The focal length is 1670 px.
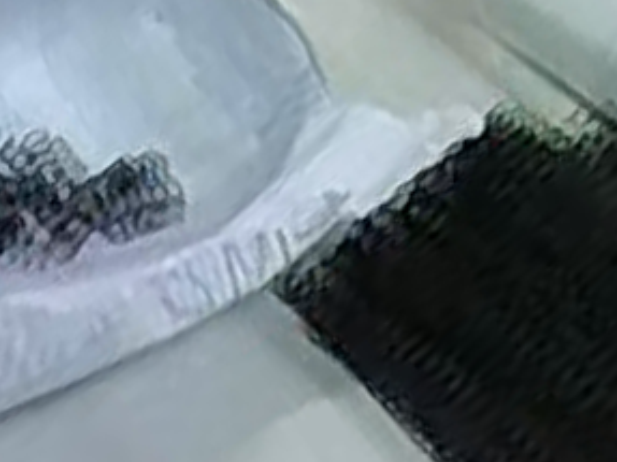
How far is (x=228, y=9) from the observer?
2.455ft

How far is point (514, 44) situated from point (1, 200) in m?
0.29

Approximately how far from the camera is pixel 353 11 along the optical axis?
90.1 centimetres

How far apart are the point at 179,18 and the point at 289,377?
208 millimetres

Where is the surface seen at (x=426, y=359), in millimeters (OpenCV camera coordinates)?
(43, 48, 631)

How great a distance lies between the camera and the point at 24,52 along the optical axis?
0.73 meters

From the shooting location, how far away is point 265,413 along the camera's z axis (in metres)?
0.63

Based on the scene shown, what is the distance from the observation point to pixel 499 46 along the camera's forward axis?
0.86 metres

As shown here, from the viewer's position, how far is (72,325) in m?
0.56

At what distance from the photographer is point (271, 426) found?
621mm

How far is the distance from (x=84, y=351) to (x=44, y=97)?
8.34 inches

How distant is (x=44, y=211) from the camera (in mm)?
688

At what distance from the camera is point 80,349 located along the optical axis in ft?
1.82

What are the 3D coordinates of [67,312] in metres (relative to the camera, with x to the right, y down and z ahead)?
(-0.081, 0.027, 0.561)

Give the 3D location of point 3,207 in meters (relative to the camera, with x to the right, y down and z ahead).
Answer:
(-0.125, -0.010, 0.681)
